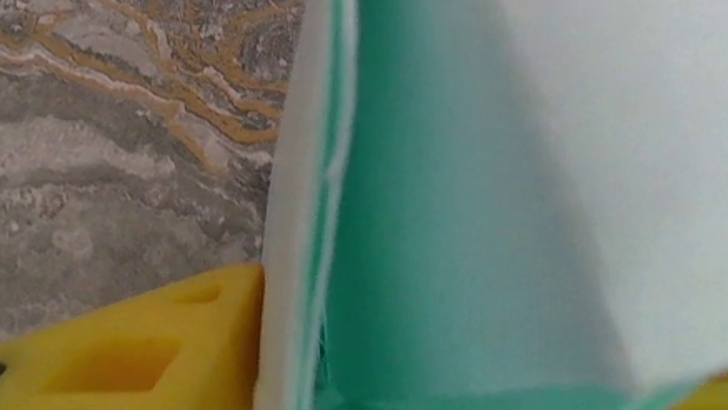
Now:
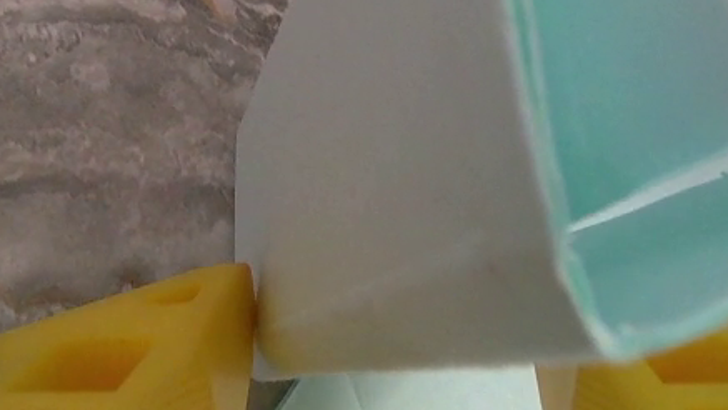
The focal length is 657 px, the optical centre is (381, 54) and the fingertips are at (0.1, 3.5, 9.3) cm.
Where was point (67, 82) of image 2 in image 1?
[49, 251]
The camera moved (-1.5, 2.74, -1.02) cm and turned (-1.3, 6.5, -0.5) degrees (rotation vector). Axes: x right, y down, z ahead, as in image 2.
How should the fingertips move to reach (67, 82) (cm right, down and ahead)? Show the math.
Same point in image 1: (49, 251)
Lens distortion: small
With the camera's turn undone = (49, 251) rotated by (1.3, -6.5, 0.5) degrees = (-50, 244)
Disparity in y = 244 − 82 = 162 px
Pixels from centre = 244 − 54 = 190 px
Depth = (focal length × move down − pixels from centre × move ahead) / disparity = (657 × 2.74 − 190 × (-1.02)) / 162 = (1800.18 − (-193.8)) / 162 = 1993.98 / 162 = 12.3 cm
Right of the camera = (x − centre x) × depth / focal length = (67 − 381) × 12.3 / 657 = -5.9 cm
Down from the camera = (y − centre y) × depth / focal length = (82 − 54) × 12.3 / 657 = 0.5 cm
Offset = (right, down, depth) − fingertips = (-5.9, 0.5, 12.3) − (0.1, 3.5, 9.3) = (-6.0, -3.0, 3.0) cm
Would the fingertips close on that exact spot? no
